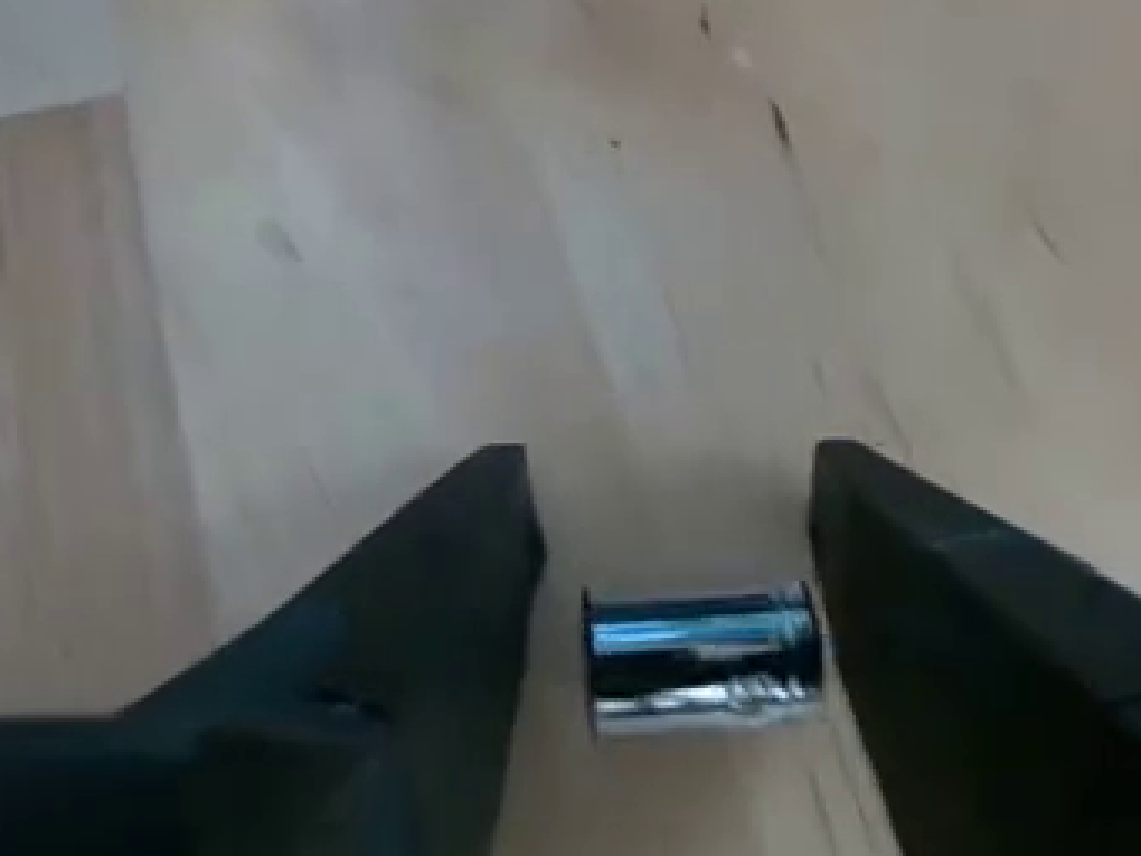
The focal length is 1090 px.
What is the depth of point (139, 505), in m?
0.10
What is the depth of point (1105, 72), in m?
0.12
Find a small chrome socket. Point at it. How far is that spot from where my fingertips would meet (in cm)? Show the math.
Where the fingertips would meet: at (675, 490), depth ≈ 10.9 cm
Small chrome socket: at (696, 652), depth ≈ 9.4 cm
Ahead = object depth − fingertip depth = 9.4 − 10.9 = -1.5 cm
Right of the fingertips ≈ 0.0 cm
Down from the fingertips ≈ 1.2 cm
Distance = √(ahead² + right² + down²) = √((-1.5)² + 0.0² + 1.2²) = 1.9 cm
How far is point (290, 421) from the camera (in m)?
0.10
